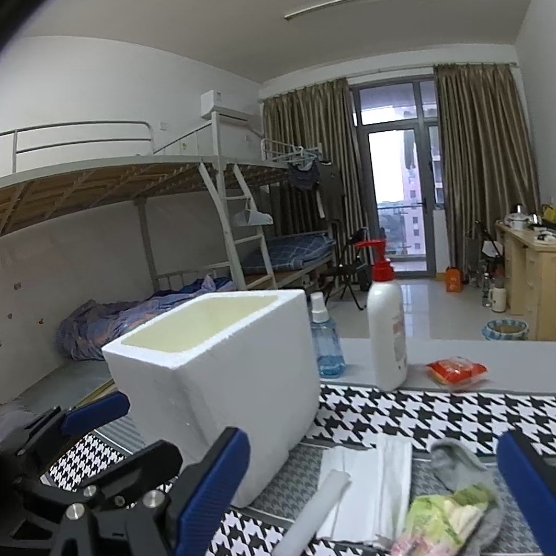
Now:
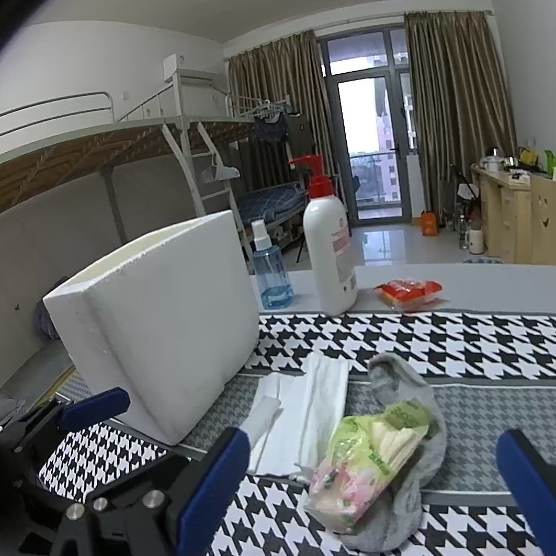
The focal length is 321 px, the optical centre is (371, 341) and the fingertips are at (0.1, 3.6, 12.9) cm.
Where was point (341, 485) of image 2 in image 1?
[420, 553]
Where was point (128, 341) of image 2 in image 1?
[214, 417]
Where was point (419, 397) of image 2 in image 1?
[483, 481]
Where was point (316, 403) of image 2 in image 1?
[388, 481]
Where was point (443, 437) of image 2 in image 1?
[500, 512]
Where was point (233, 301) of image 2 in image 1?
[299, 378]
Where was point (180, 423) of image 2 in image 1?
[251, 489]
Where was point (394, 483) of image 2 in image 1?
[461, 549]
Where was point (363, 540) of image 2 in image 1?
out of view
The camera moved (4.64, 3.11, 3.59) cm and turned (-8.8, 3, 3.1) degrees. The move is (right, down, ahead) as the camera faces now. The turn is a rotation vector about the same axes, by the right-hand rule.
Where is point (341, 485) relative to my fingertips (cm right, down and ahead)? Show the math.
Same point in image 1: (420, 553)
Lens distortion: too large to triangulate
Depth by eye ~ 15.9 cm
Right of the camera ~ -1.6 cm
Down from the camera ~ 7.7 cm
Offset = (right, down, depth) - fingertips = (-1.6, 7.7, 15.9) - (0.1, 3.6, 12.9) = (-1.7, 4.1, 3.0) cm
Between the fingers? no
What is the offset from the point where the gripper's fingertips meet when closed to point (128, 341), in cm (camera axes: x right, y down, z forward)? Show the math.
Same point in image 1: (214, 417)
Lens distortion: too large to triangulate
Depth by eye ~ 18.1 cm
Right of the camera ~ -17.3 cm
Down from the camera ~ 0.0 cm
Offset = (right, down, depth) - fingertips = (-17.3, 0.0, 18.1) - (0.1, 3.6, 12.9) = (-17.4, -3.6, 5.2) cm
Between the fingers? no
